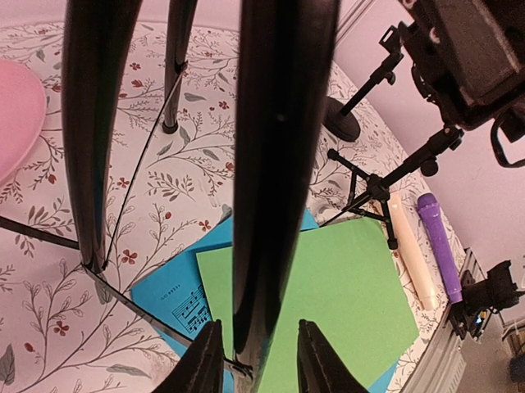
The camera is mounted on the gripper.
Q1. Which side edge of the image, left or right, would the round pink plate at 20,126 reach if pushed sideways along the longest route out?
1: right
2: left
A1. 1

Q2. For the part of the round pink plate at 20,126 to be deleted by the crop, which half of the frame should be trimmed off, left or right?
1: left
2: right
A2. 1

